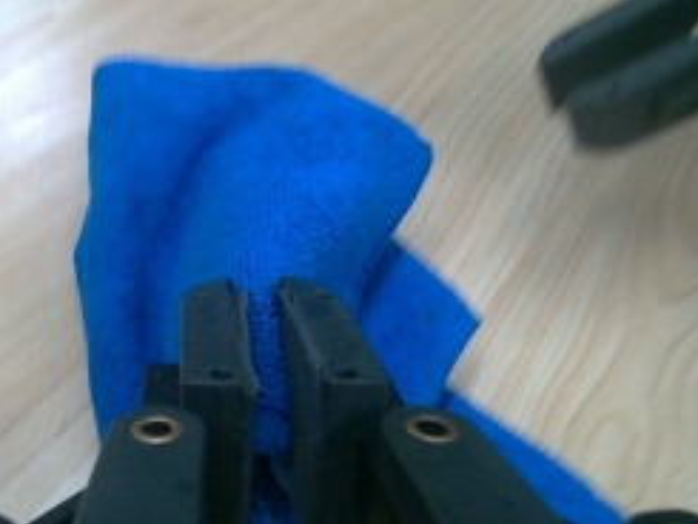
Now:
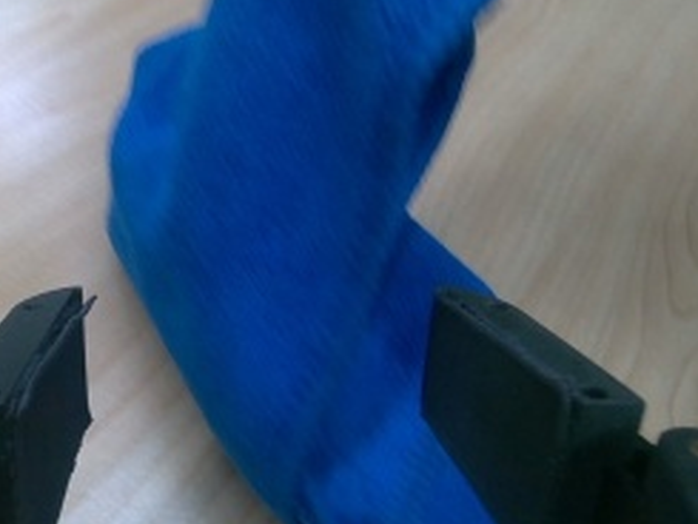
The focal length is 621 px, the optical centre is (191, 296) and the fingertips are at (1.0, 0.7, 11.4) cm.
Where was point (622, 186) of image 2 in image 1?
[611, 173]
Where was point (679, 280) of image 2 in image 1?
[669, 266]
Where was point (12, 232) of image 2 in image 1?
out of view
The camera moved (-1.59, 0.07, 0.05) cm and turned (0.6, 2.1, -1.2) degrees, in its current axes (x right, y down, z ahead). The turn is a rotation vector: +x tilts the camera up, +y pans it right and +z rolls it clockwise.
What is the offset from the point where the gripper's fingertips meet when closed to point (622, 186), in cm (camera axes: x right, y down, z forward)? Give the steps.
Match in image 1: (611, 173)
Lens distortion: small
With the camera's turn undone = (611, 173) rotated by (-0.6, -2.1, 1.2) degrees = (580, 191)
Shift in x = 580 − 622 = -42 px
Pixels from centre = 580 − 191 = 389 px
Depth = (focal length × move right − pixels from centre × move ahead) / shift = (621 × (-1.59) − 389 × 0.05) / (-42) = (-987.39 − 19.45) / (-42) = -1006.84 / (-42) = 24.0 cm
Right of the camera ≈ 16.8 cm
Down from the camera ≈ -4.3 cm
Offset = (right, down, depth) − fingertips = (16.8, -4.3, 24.0) − (1.0, 0.7, 11.4) = (15.8, -5.0, 12.6) cm
Between the fingers? no
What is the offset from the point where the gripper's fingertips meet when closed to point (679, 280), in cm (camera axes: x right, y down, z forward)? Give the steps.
Match in image 1: (669, 266)
Lens distortion: small
With the camera's turn undone = (669, 266) rotated by (-0.6, -2.1, 1.2) degrees = (634, 283)
Shift in x = 634 − 679 = -45 px
Pixels from centre = 634 − 191 = 443 px
Depth = (focal length × move right − pixels from centre × move ahead) / shift = (621 × (-1.59) − 443 × 0.05) / (-45) = (-987.39 − 22.15) / (-45) = -1009.54 / (-45) = 22.4 cm
Right of the camera ≈ 17.8 cm
Down from the camera ≈ -0.6 cm
Offset = (right, down, depth) − fingertips = (17.8, -0.6, 22.4) − (1.0, 0.7, 11.4) = (16.8, -1.3, 11.0) cm
Between the fingers? no
